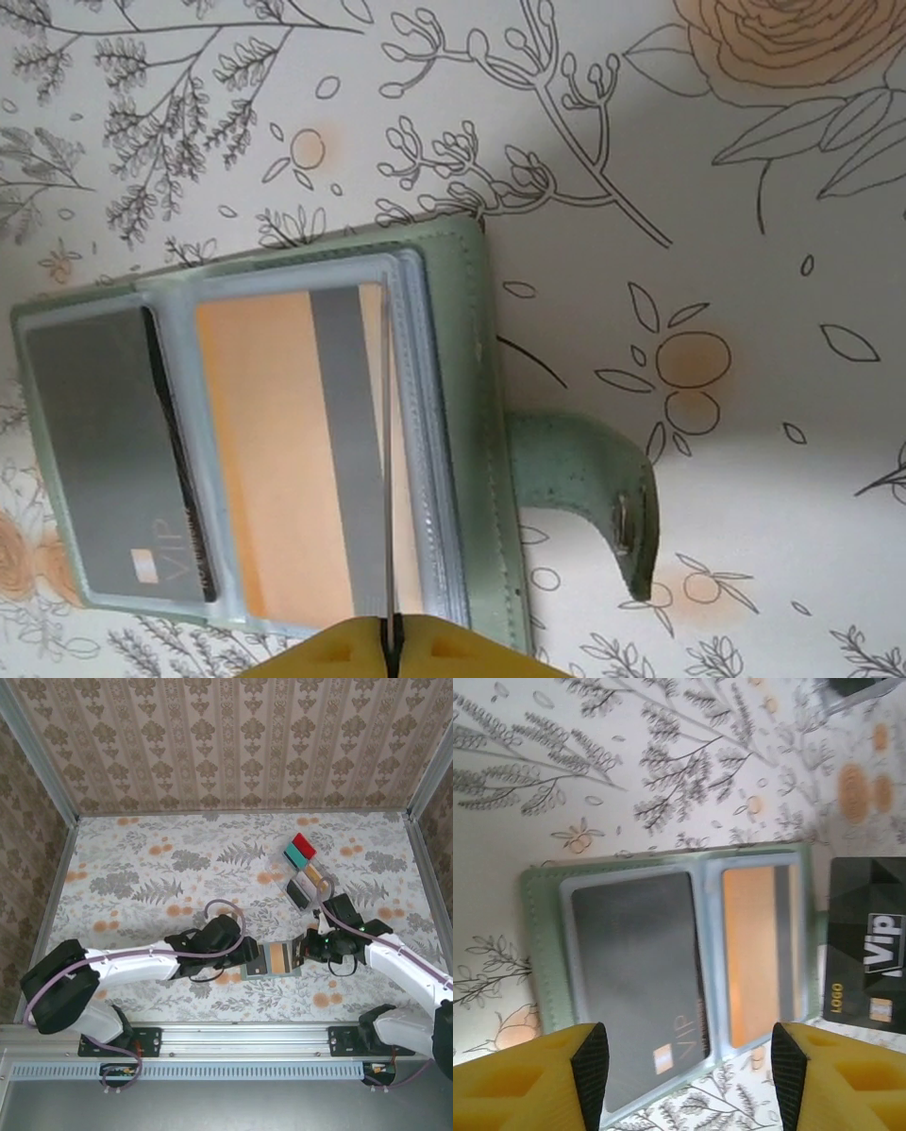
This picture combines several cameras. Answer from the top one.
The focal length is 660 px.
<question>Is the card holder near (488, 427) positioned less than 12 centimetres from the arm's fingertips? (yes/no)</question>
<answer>Yes</answer>
